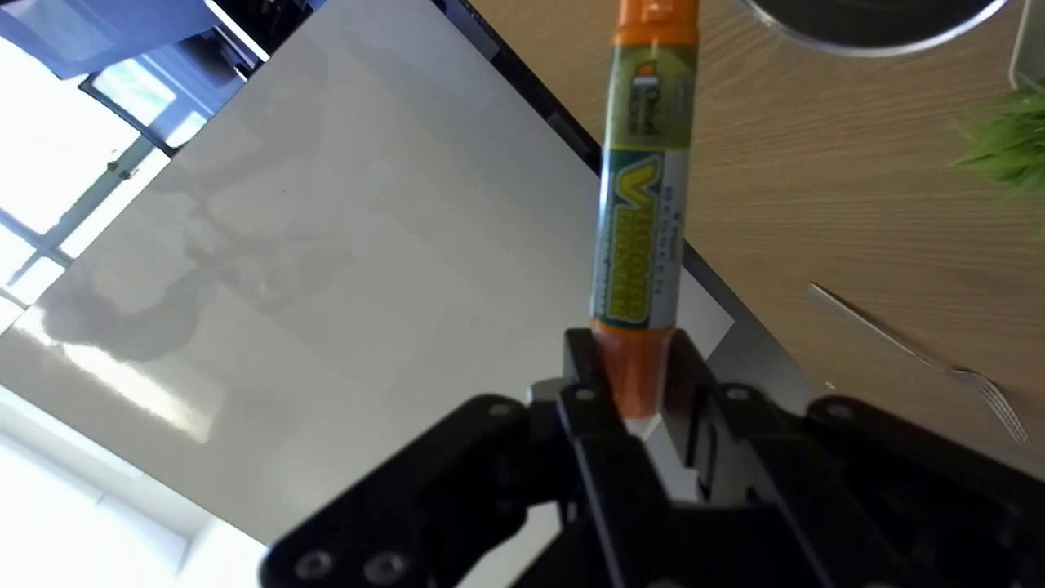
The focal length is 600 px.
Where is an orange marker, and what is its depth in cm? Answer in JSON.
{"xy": [655, 39], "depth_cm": 13.3}
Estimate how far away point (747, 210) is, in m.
0.54
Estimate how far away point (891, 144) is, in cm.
36.2
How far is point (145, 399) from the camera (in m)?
0.70
